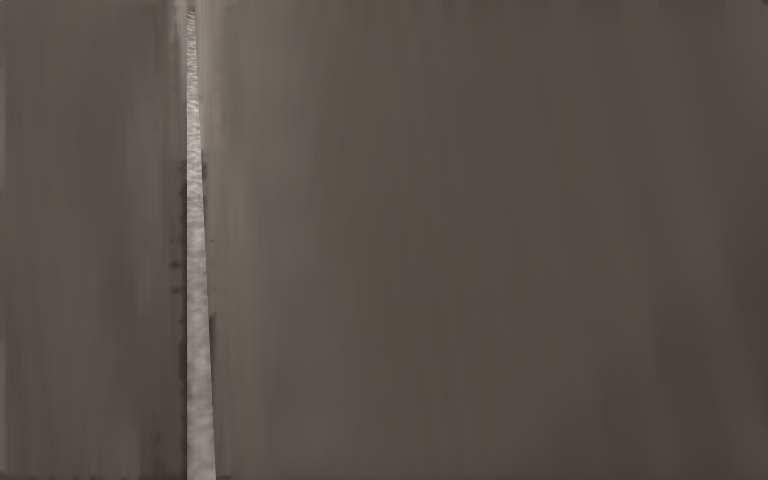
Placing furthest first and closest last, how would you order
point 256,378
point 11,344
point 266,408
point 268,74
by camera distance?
1. point 256,378
2. point 266,408
3. point 268,74
4. point 11,344

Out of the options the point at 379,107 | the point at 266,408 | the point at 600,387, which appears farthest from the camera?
the point at 266,408

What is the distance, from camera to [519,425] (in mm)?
67

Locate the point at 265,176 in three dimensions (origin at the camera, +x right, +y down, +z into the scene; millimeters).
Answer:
(-83, -45, 299)

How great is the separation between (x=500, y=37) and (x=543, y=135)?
0.020 m

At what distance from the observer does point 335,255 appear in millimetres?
154

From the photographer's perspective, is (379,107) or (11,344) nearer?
(11,344)

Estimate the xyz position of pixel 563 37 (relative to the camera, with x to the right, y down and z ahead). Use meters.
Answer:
(0.024, -0.027, 0.058)

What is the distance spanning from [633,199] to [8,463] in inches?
4.61

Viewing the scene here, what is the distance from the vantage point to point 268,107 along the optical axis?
282 millimetres

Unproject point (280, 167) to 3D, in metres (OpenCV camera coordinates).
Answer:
(-0.060, -0.042, 0.247)

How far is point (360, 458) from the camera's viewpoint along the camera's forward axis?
13.4 cm

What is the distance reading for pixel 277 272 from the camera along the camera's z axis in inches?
10.34

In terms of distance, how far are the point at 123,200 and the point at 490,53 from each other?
21.7 centimetres

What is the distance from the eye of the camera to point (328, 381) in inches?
6.49

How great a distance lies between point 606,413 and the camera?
0.053 metres

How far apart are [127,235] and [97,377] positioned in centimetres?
10.0

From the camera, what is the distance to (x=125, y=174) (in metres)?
0.232

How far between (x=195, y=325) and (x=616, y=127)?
6.150ft

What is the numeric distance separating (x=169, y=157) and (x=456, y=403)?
2.308 ft

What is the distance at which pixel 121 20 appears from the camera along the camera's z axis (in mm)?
229

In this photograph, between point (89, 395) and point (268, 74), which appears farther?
point (268, 74)
